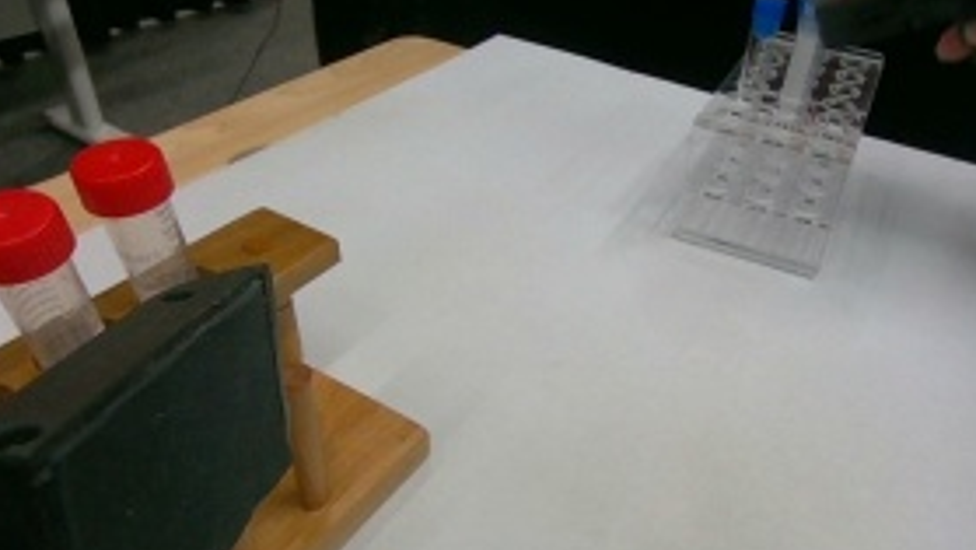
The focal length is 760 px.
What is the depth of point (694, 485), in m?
0.285
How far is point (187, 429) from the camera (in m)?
0.071
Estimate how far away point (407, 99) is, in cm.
53.6
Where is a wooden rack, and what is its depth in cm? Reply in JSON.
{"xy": [358, 446], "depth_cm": 26.7}
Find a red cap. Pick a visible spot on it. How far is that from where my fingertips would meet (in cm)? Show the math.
Where the fingertips would meet: at (648, 318), depth ≈ 11.4 cm
Red cap: at (117, 169), depth ≈ 18.2 cm
Forward = object depth − fingertip depth = 18.2 − 11.4 = 6.8 cm
Right of the fingertips ≈ -12.2 cm
Down from the fingertips ≈ -3.1 cm
Straight-line distance = √(forward² + right² + down²) = √(6.8² + (-12.2)² + (-3.1)²) = 14.3 cm
